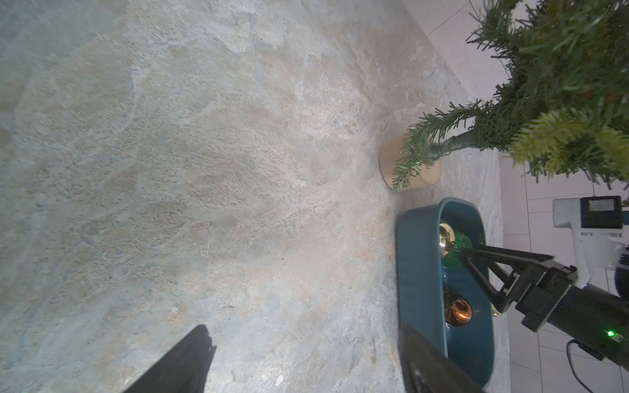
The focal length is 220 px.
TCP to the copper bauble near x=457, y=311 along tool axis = 7.0 inches.
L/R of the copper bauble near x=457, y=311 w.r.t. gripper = Right.
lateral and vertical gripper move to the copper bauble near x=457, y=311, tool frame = Right 9.5 inches, down 8.2 inches.
